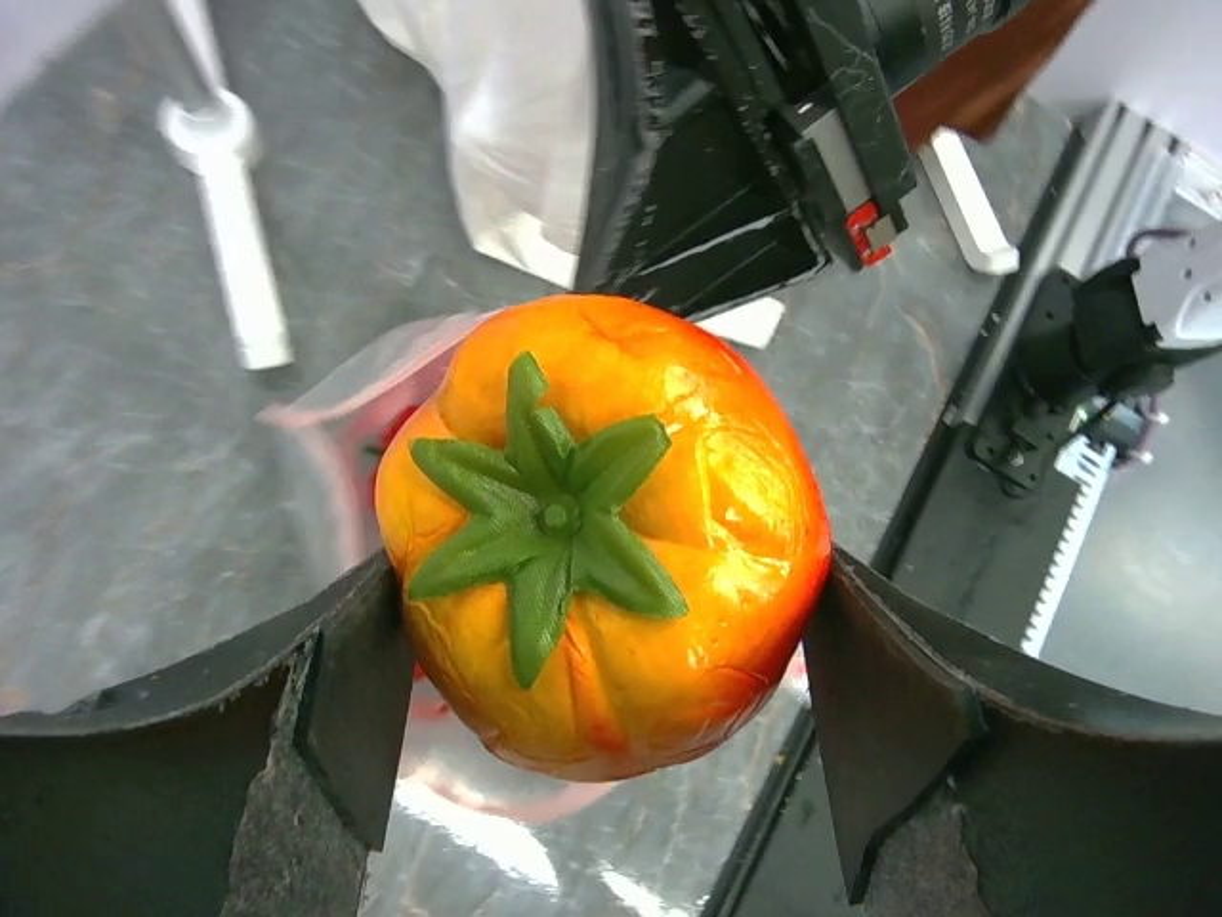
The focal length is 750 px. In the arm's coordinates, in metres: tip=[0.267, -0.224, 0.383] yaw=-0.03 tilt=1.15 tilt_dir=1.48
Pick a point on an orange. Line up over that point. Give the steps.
Orange: pixel (592, 516)
Going straight down, the gripper lands at: (613, 554)
Gap right in the image ≈ -0.009 m
Gap up in the image ≈ 0.000 m
Image right, in the arm's axes = (cos(yaw), sin(yaw)) = (cos(-0.03), sin(-0.03)) = (1.000, -0.030)
Image up, in the arm's axes = (-sin(yaw), cos(yaw)) = (0.030, 1.000)
Move = gap right * image right + gap up * image up = -0.009 * (1.000, -0.030) + 0.000 * (0.030, 1.000) = (-0.009, 0.000) m
Target = tip + move = (0.267, -0.224) + (-0.009, 0.000) = (0.258, -0.224) m
Length of the move = sqrt((-0.009)^2 + 0.000^2) = 0.009 m
Lined up before moving (within 0.02 m)? 0.009 < 0.02, so yes
